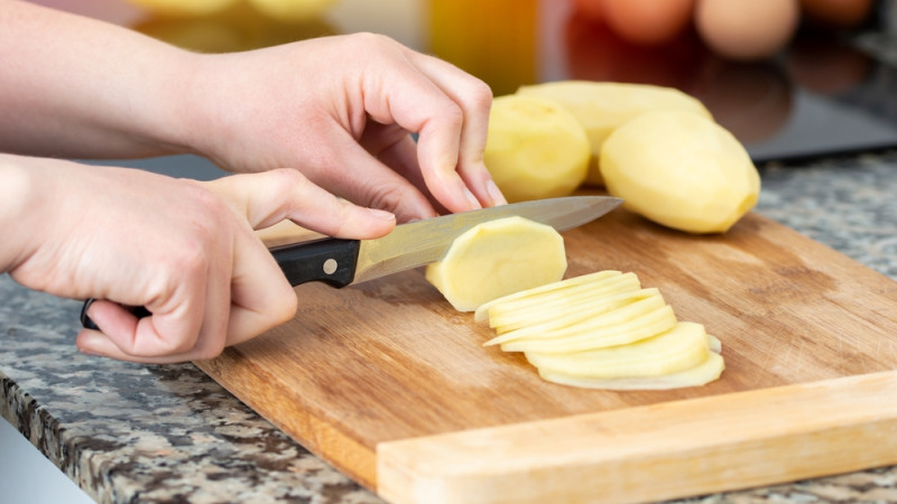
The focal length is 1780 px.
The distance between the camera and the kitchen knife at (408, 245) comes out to 67.8 centimeters.
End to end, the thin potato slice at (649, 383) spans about 6.3 centimeters.
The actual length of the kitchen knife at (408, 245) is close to 21.0 centimeters.
